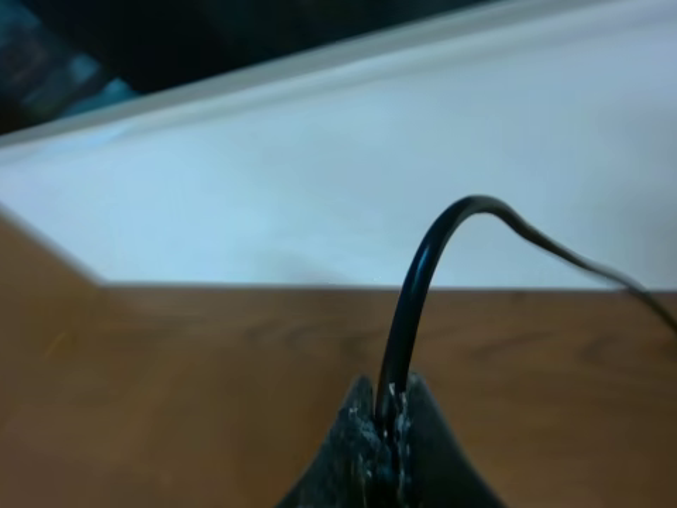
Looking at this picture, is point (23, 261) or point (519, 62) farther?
point (23, 261)

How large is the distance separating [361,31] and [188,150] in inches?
11.33

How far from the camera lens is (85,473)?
30.78 inches

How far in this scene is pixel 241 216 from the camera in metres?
0.71

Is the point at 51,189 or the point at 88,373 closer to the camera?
the point at 51,189

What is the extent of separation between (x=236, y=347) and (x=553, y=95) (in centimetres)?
63.3

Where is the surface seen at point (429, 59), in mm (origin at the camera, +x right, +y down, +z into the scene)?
(84, -179, 414)

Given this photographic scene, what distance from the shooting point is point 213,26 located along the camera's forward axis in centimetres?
55.7

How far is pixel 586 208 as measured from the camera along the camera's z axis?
483 millimetres

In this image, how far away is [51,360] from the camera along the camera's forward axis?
3.387 feet

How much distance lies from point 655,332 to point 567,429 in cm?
16.1

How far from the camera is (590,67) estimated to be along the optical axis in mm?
365

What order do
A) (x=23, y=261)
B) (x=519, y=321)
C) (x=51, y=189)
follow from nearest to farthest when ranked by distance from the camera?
(x=519, y=321), (x=51, y=189), (x=23, y=261)

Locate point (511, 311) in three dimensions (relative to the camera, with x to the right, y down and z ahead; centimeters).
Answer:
(24.0, 7.9, 61.8)

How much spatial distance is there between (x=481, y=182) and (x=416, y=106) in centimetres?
11.7

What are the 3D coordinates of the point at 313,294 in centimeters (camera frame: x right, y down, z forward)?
(-4.1, 7.0, 80.9)

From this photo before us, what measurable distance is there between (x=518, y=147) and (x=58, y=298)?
1.02 m

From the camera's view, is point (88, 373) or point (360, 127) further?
point (88, 373)

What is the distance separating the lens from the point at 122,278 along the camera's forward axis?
1.07 meters

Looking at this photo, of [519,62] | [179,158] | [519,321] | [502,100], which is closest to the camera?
[519,62]

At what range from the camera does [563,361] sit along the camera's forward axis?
544 millimetres

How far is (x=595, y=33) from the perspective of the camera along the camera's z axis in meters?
0.34

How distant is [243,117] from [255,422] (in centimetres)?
43.6
